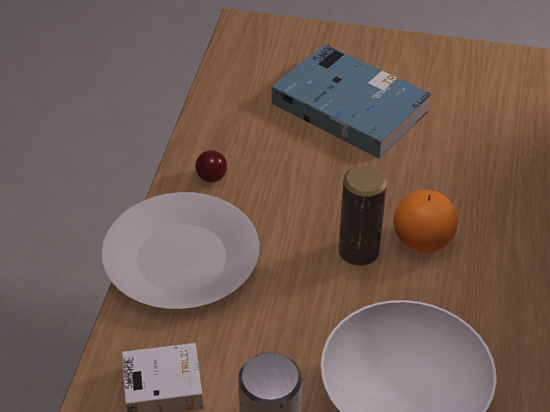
- Which is more close to camera, the box at (162, 379) or the book at (351, 99)?
- Going with the box.
- How far does the camera sit from the ball at (210, 166)?
- Close to 1.44 m.
- Not the pixel distance, the real one: how far is the can at (362, 215) from the book at (351, 99)?
- I get 0.30 m.
- distance camera the spot at (367, 93)
- Maybe 1.56 m.
- What's the distance to the can at (362, 215) from the camera position?
- It's roughly 1.29 m from the lens.
- What's the z-distance of the spot at (161, 370) from the camera?
- It's 1.21 m away.
- Is the spot at (516, 386) nearer to the camera than the spot at (7, 59), or the other way round?
- That would be the spot at (516, 386).
